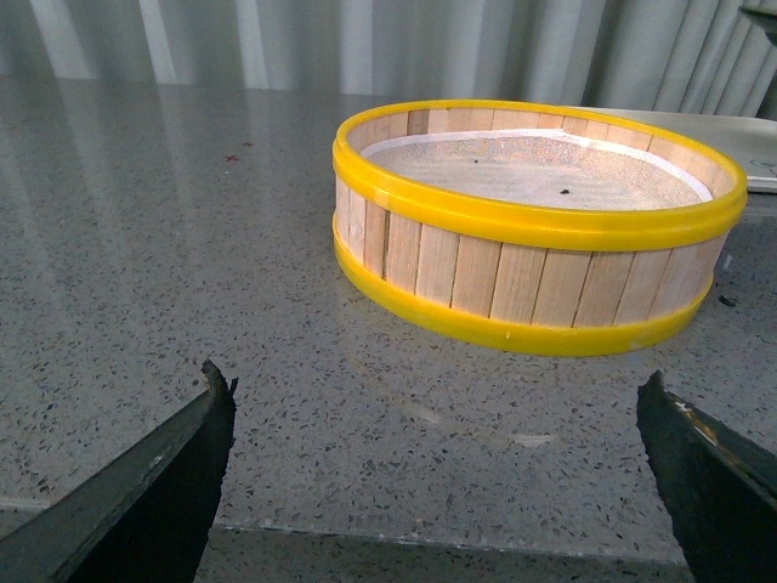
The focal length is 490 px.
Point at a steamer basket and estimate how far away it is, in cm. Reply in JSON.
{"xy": [534, 219], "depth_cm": 18.6}
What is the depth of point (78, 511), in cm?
6.4
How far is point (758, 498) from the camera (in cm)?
7.1
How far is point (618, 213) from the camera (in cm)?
18.7
